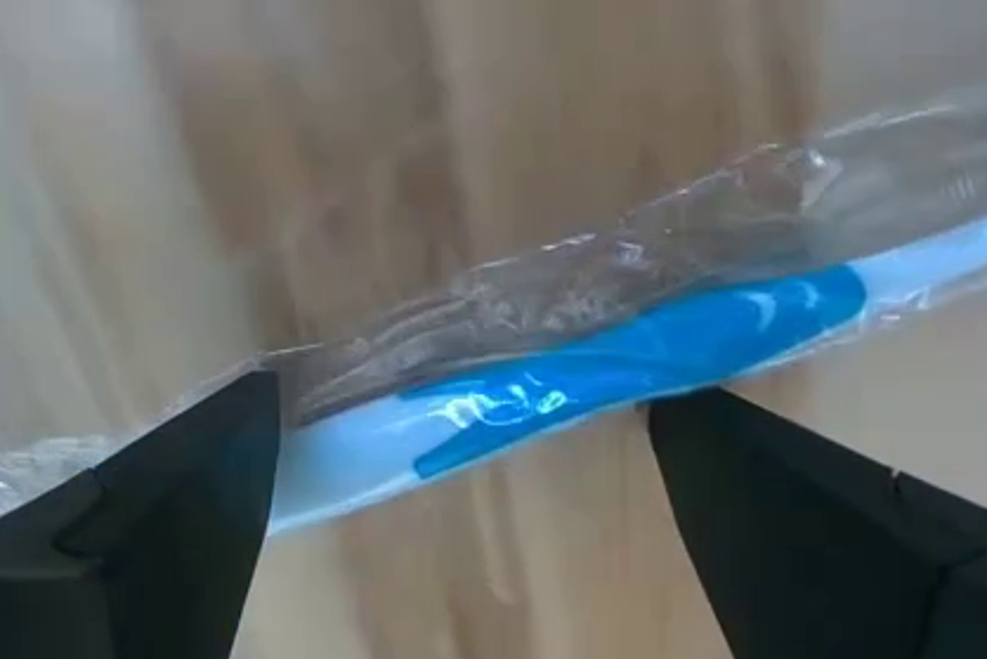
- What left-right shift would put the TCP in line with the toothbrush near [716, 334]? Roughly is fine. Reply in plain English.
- It's 3 cm to the right.
